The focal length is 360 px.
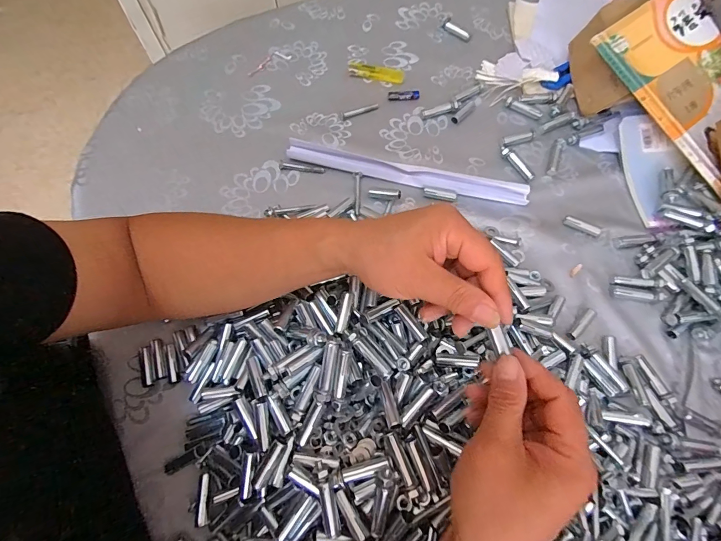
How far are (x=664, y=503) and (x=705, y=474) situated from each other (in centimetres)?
8.0

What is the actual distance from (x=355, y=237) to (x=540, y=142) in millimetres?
348

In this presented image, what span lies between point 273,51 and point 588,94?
1.433 feet

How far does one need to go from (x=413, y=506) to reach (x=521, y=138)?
0.435 meters

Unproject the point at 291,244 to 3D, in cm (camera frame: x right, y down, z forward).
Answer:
(-5.5, -2.0, 29.0)

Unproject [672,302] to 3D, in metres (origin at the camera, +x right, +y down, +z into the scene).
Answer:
(0.337, 0.035, 0.395)

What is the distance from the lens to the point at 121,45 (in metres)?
1.487

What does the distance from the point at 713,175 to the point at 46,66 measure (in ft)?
6.649

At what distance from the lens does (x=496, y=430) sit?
0.231m

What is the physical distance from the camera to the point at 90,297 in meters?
0.275

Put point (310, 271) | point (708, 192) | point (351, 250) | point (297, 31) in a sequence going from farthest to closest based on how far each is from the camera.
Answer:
point (297, 31) > point (708, 192) > point (310, 271) > point (351, 250)

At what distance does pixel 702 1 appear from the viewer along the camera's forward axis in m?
0.450

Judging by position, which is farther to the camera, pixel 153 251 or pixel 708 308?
pixel 708 308

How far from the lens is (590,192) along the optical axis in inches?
17.73

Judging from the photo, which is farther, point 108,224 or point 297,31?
point 297,31

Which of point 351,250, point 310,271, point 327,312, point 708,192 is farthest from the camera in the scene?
point 708,192

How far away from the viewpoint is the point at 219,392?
332 mm

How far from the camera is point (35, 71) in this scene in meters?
1.405

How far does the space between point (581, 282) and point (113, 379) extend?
0.502 m

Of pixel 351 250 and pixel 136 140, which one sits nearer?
pixel 351 250

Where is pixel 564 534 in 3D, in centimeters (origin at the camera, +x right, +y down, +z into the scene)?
(15.1, 19.6, 27.0)

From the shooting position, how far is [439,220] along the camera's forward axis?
0.817 feet

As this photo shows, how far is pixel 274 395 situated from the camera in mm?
313
